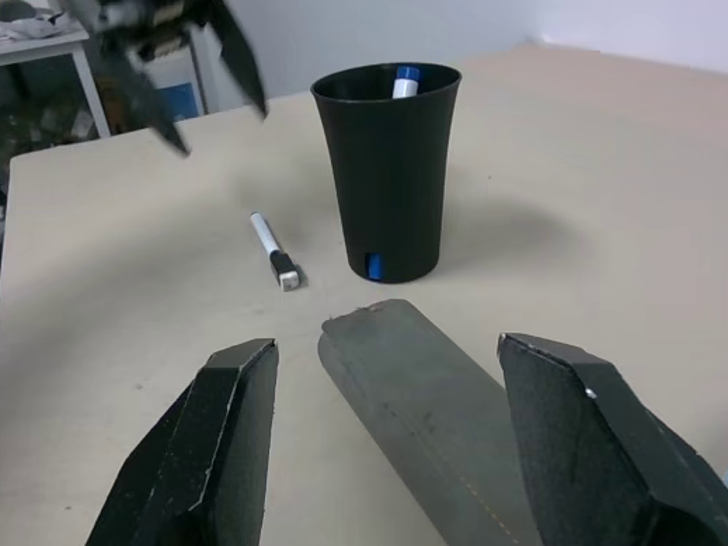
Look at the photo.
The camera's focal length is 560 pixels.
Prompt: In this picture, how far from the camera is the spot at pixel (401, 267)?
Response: It's 12.8 in away.

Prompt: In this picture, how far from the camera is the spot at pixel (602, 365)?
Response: It's 3.1 in away.

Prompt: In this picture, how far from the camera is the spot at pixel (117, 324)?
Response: It's 12.6 in away.

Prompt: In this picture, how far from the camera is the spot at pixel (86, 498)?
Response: It's 8.6 in away.

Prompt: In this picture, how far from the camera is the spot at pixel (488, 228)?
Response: It's 15.0 in away.

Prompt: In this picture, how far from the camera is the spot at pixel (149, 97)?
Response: It's 12.3 in away.

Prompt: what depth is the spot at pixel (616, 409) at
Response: Roughly 2.8 in.

